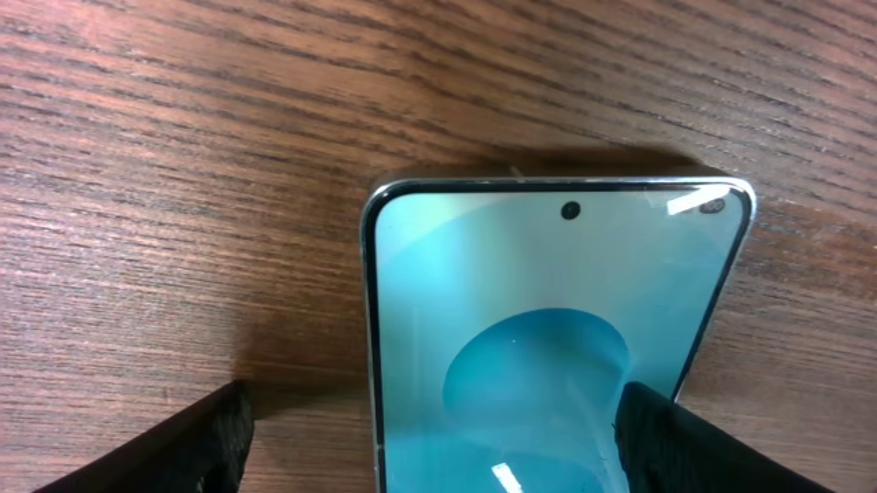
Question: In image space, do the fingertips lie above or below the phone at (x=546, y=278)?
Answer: The fingertips appear below the phone at (x=546, y=278) in the photo.

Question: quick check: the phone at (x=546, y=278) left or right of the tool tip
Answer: The answer is right.

